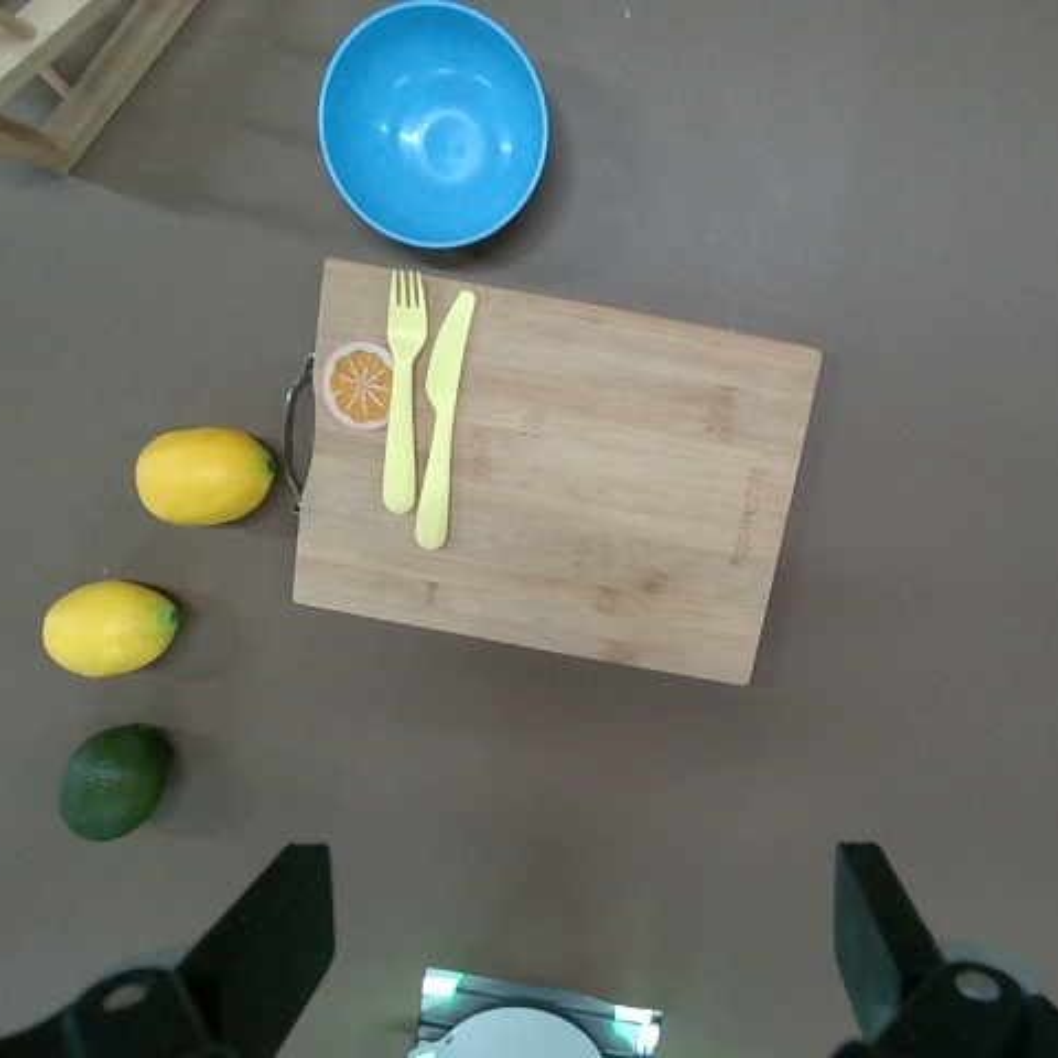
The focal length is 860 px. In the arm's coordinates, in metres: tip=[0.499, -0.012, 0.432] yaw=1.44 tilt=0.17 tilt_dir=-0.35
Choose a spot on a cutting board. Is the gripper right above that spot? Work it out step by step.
Cutting board: at (624, 463)
Spot straight below the gripper: (647, 472)
Error right in the picture ≈ -0.016 m
Error up in the picture ≈ 0.005 m
Picture right, in the arm's axes = (cos(yaw), sin(yaw)) = (cos(1.44), sin(1.44)) = (0.130, 0.991)
Picture up, in the arm's axes = (-sin(yaw), cos(yaw)) = (-0.991, 0.130)
Move = error right × picture right + error up × picture up = -0.016 × (0.130, 0.991) + 0.005 × (-0.991, 0.130) = (-0.007, -0.015) m
Goal = tip + move = (0.499, -0.012) + (-0.007, -0.015) = (0.492, -0.027) m
Length of the move = √((-0.007)² + (-0.015)²) = 0.017 m
Lined up (within 0.02 m)? 0.017 < 0.02, so yes
